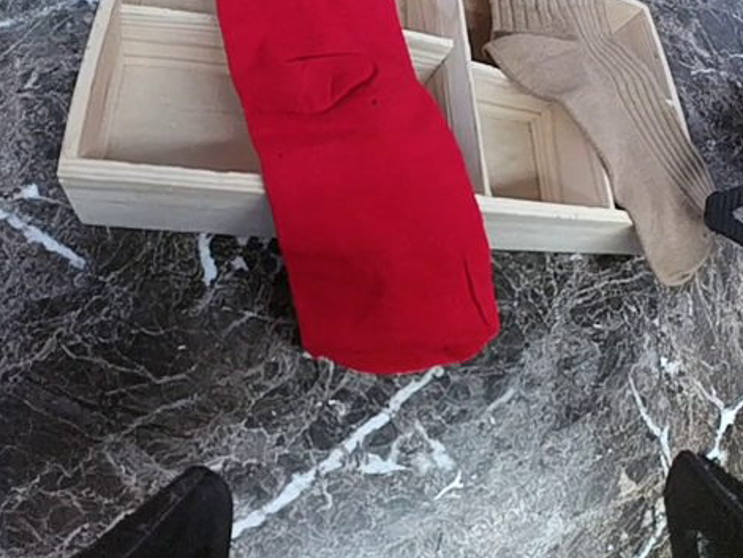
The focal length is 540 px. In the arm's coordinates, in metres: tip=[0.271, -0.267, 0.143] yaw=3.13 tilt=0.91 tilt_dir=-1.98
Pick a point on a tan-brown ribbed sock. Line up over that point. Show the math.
Tan-brown ribbed sock: at (554, 46)
Going straight down, the gripper lands at: (300, 455)
Offset right in the image ≈ 0.102 m
Offset up in the image ≈ 0.192 m
Image right, in the arm's axes = (cos(yaw), sin(yaw)) = (cos(3.13), sin(3.13)) = (-1.000, 0.012)
Image up, in the arm's axes = (-sin(yaw), cos(yaw)) = (-0.012, -1.000)
Move = offset right · image right + offset up · image up = 0.102 · (-1.000, 0.012) + 0.192 · (-0.012, -1.000) = (-0.104, -0.191) m
Goal = tip + move = (0.271, -0.267) + (-0.104, -0.191) = (0.167, -0.458) m
Distance to move = √((-0.104)² + (-0.191)²) = 0.217 m
Already lined up (within 0.02 m)? 0.217 ≥ 0.02, so no
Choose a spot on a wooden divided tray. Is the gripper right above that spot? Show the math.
Wooden divided tray: at (136, 130)
Going straight down, the gripper lands at: (300, 455)
Offset right in the image ≈ -0.086 m
Offset up in the image ≈ 0.130 m
Image right, in the arm's axes = (cos(yaw), sin(yaw)) = (cos(3.13), sin(3.13)) = (-1.000, 0.012)
Image up, in the arm's axes = (-sin(yaw), cos(yaw)) = (-0.012, -1.000)
Move = offset right · image right + offset up · image up = -0.086 · (-1.000, 0.012) + 0.130 · (-0.012, -1.000) = (0.084, -0.131) m
Goal = tip + move = (0.271, -0.267) + (0.084, -0.131) = (0.355, -0.398) m
Distance to move = √(0.084² + (-0.131)²) = 0.156 m
Lined up (within 0.02 m)? 0.156 ≥ 0.02, so no
